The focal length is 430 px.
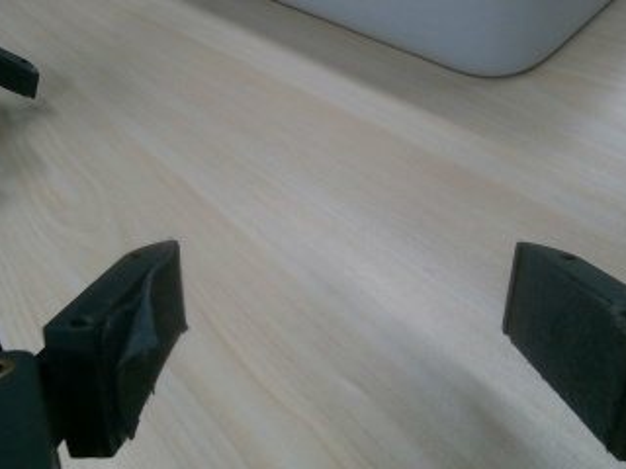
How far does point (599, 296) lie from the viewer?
0.072m

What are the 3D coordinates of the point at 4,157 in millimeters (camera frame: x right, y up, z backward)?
(-202, 51, -273)

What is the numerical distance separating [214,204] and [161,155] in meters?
0.056

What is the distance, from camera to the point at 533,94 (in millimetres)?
192

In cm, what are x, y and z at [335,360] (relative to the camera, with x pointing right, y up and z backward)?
(0.8, -4.4, -14.9)

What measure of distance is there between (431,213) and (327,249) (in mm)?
44

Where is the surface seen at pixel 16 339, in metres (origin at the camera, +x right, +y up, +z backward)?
(-0.134, -0.047, -0.188)

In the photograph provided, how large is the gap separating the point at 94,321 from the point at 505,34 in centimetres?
19.1

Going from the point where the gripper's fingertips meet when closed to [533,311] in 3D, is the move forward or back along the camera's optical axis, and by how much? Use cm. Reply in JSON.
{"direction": "back", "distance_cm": 2.5}

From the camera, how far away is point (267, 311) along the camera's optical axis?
16.6 cm

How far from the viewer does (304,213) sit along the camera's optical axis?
0.187 m

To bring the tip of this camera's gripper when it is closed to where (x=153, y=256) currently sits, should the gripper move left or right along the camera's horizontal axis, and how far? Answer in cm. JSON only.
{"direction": "left", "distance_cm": 3.9}

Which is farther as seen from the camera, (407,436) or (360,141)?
(360,141)

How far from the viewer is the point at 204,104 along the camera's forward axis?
0.820ft

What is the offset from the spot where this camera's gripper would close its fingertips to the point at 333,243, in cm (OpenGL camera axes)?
(0.2, 0.3, -6.3)

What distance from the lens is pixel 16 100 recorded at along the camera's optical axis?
1.015 feet

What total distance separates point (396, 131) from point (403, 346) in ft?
0.336

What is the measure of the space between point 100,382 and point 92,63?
1.048 ft

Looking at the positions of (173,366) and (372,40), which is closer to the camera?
(173,366)

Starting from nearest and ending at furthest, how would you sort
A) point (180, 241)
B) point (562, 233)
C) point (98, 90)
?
point (562, 233), point (180, 241), point (98, 90)

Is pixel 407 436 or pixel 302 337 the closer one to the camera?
pixel 407 436

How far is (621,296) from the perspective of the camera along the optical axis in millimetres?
72

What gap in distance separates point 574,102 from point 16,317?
27.0 centimetres

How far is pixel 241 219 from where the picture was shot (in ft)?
0.636

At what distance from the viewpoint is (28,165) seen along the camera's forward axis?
0.857 ft

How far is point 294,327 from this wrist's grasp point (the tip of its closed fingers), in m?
0.056

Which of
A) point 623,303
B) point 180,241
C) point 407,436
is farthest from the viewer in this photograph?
point 180,241
